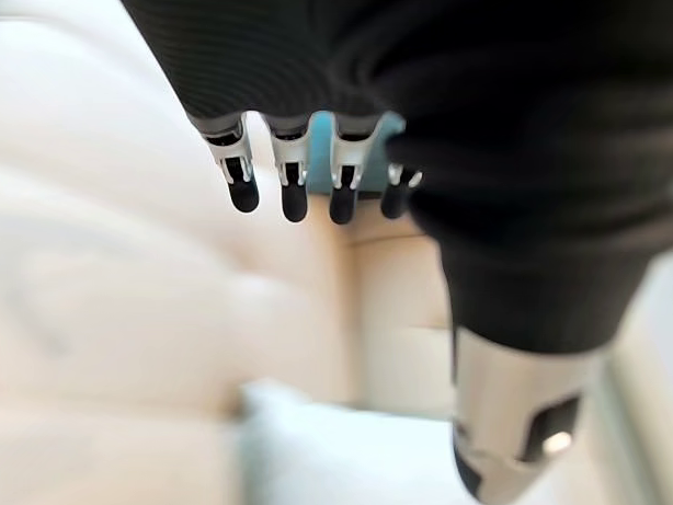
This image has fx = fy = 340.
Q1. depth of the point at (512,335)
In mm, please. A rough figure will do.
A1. I'd say 62 mm.

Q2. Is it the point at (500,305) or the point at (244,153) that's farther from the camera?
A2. Probably the point at (244,153).

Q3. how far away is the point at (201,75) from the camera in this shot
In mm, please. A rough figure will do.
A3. It's 79 mm away.

